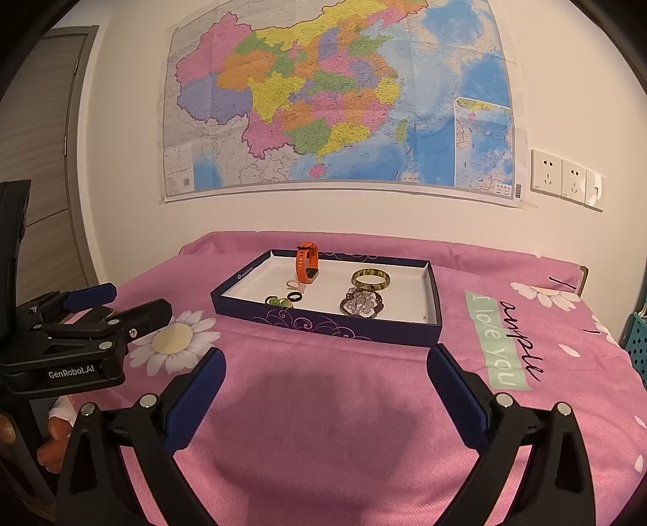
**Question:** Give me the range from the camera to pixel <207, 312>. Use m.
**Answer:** 0.332

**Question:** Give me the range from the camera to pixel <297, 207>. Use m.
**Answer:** 0.526

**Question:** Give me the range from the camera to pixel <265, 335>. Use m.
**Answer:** 0.287

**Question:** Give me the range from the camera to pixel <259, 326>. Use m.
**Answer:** 0.303

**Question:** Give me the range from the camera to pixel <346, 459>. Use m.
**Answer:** 0.146

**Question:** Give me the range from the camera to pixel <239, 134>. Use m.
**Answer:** 0.487

